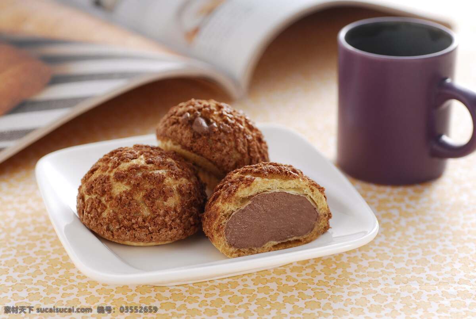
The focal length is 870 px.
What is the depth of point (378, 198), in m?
0.585
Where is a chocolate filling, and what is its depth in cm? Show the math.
Location: (270, 220)
Opposite edges: (224, 232), (315, 207)
Size in pixels = √((315 − 224)² + (232 − 207)²) = 94 px
Physical size ≈ 5.2 cm
Distance = focal length × physical size / size in pixels = 870 × 5.2 / 94 = 48.1 cm
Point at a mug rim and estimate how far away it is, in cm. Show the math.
Location: (396, 19)
Opposite edges: (338, 35), (456, 39)
Size in pixels = √((456 − 338)² + (39 − 35)²) = 118 px
Physical size ≈ 8.2 cm
Distance = focal length × physical size / size in pixels = 870 × 8.2 / 118 = 60.5 cm
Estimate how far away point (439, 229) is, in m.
0.546
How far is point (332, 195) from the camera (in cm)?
52.8
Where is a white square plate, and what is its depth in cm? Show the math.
Location: (197, 245)
Opposite edges: (52, 222), (373, 214)
Size in pixels = √((373 − 52)² + (222 − 214)²) = 321 px
Physical size ≈ 18.0 cm
Distance = focal length × physical size / size in pixels = 870 × 18.0 / 321 = 48.8 cm
